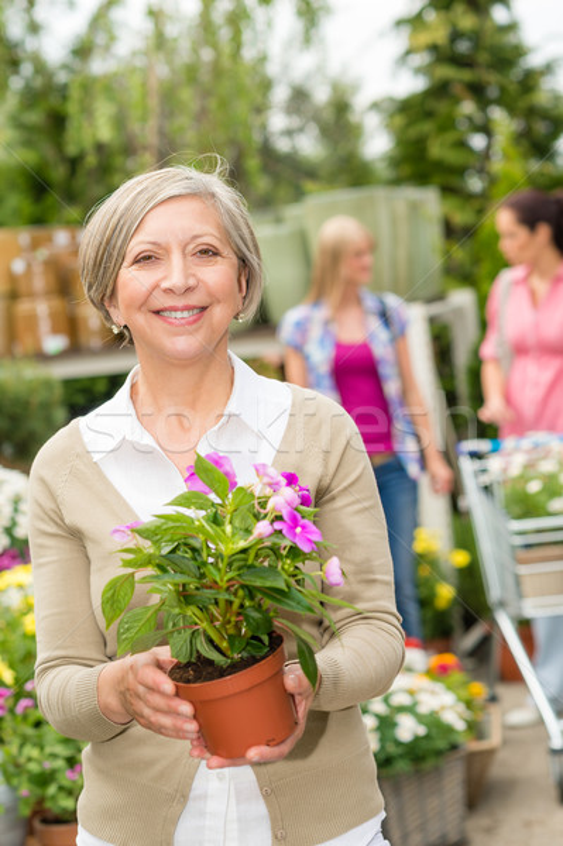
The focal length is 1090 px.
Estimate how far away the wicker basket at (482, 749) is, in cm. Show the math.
Endpoints: (500, 705), (466, 794)
Actual span ≈ 26.8 cm
Span in the image = √((500 − 466)² + (794 − 705)²) = 95 px
Depth = focal length × actual span / span in the image = 1090 × 26.8 / 95 = 307.5 cm
